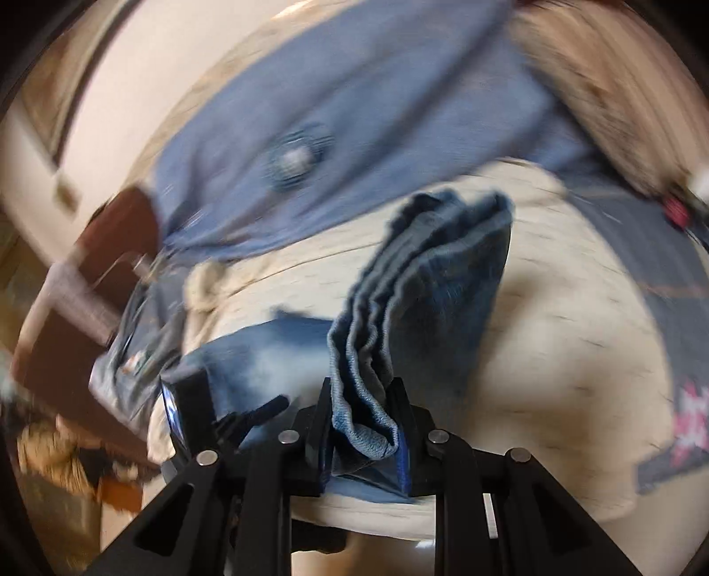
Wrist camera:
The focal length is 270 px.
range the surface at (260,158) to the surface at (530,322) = 22.5 in
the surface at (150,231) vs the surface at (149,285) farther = The surface at (150,231)
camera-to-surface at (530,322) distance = 8.4 in
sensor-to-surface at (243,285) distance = 22.3 in
